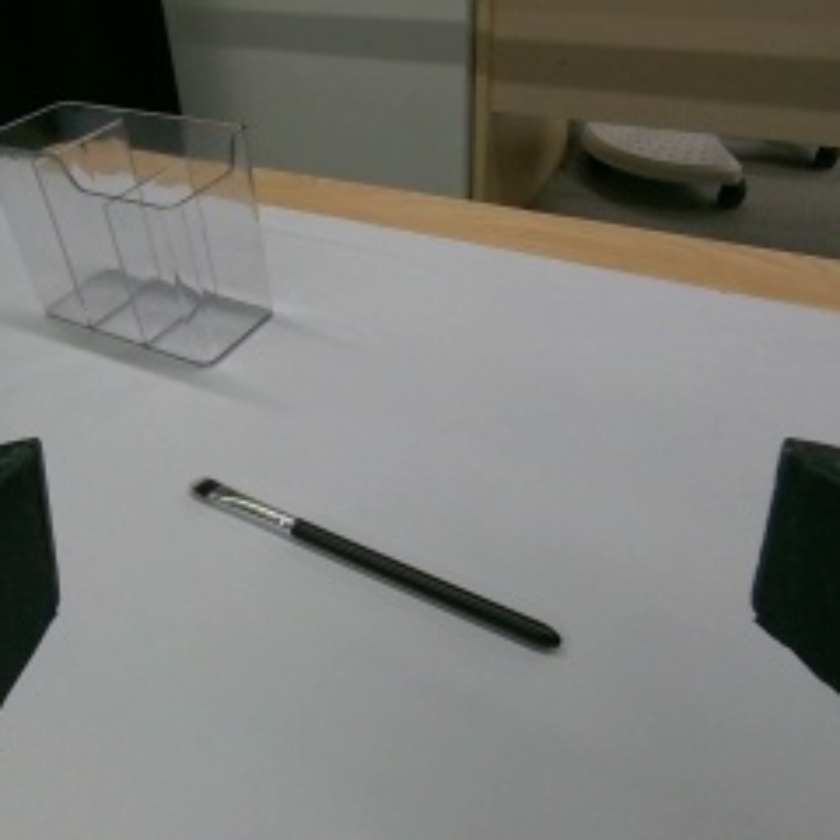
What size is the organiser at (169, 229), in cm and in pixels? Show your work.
Real size ≈ 12.3 cm
Opposite edges: (107, 106), (145, 344)
Apparent size = √((145 - 107)² + (344 - 106)²) = 241 px
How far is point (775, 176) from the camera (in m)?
1.842
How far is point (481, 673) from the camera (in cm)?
23.8
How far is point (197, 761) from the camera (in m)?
0.224
